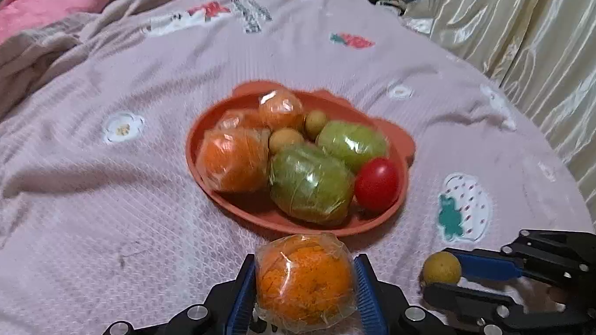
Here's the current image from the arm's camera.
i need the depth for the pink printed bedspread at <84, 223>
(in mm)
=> I'd estimate 129mm.
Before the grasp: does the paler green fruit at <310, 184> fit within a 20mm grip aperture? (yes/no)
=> no
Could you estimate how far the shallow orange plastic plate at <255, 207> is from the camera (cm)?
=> It's roughly 15.8cm from the lens.
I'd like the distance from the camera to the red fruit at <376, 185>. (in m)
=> The red fruit at <376, 185> sits about 0.151m away.
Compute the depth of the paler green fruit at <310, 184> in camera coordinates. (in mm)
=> Approximately 145mm.
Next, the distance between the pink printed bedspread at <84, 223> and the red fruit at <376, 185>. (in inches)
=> Straight line: 7.2in.
